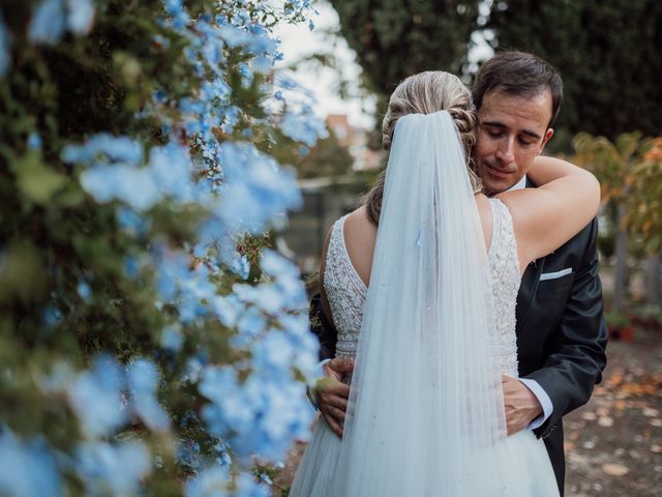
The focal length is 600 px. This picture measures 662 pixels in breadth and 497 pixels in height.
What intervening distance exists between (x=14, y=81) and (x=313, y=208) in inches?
581

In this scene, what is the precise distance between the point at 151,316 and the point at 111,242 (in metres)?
0.11

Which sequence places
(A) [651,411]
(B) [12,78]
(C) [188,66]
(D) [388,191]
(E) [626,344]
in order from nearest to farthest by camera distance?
(B) [12,78] → (C) [188,66] → (D) [388,191] → (A) [651,411] → (E) [626,344]

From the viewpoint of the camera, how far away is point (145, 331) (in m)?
0.91

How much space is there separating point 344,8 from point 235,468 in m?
7.93

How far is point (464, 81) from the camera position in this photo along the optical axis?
857 centimetres

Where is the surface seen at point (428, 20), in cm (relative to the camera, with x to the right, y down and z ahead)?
(131, -306, 801)

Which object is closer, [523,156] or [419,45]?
[523,156]

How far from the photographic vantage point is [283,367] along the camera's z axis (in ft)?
2.74

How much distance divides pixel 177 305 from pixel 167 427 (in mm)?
208

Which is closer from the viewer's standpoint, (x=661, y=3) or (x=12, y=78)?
(x=12, y=78)

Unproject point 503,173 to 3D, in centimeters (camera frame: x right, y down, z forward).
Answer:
(61, -26, 211)

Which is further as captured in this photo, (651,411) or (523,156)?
(651,411)

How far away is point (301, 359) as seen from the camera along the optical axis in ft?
2.87

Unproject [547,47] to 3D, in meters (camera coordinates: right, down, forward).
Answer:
(3.04, -2.82, 8.37)

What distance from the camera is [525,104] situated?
2.04 meters

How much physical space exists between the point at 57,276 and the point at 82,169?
17 centimetres

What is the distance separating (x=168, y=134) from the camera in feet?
3.26

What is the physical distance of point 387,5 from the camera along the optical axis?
791 cm

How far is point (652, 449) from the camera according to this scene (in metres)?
4.56

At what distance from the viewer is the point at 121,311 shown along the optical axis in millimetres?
892

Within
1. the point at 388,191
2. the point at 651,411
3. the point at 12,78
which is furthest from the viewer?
the point at 651,411

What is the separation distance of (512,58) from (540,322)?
37.6 inches
